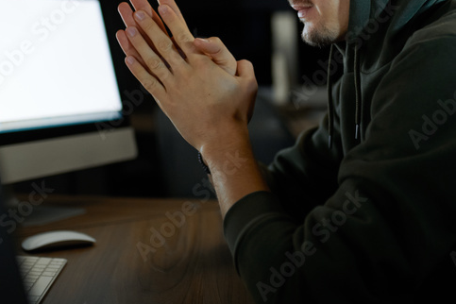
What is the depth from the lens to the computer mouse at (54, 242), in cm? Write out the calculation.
Edge pixels: (21, 246), (95, 238)
Actual size across the view ≈ 13.6 cm
Size in pixels = √((95 − 21)² + (246 − 238)²) = 74 px
Focal length ≈ 600 px
Depth = focal length × actual size ÷ size in pixels = 600 × 13.6 ÷ 74 = 110.3 cm
